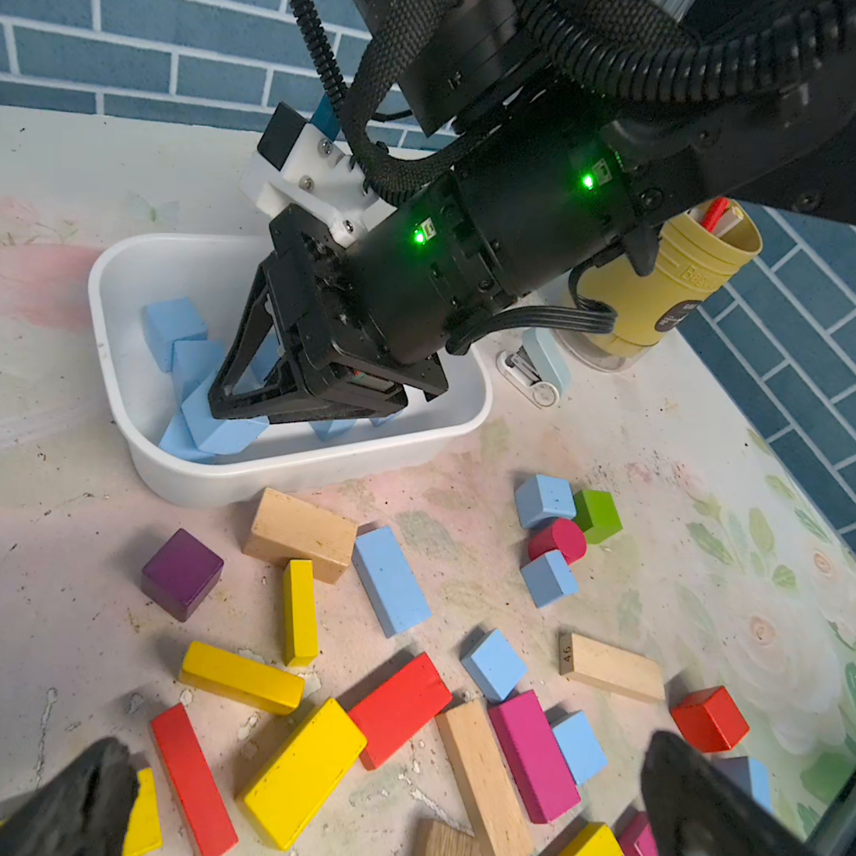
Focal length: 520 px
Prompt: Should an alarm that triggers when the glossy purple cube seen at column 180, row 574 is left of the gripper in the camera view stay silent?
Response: no

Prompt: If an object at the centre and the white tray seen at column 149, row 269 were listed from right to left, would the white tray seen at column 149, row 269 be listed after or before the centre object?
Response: after

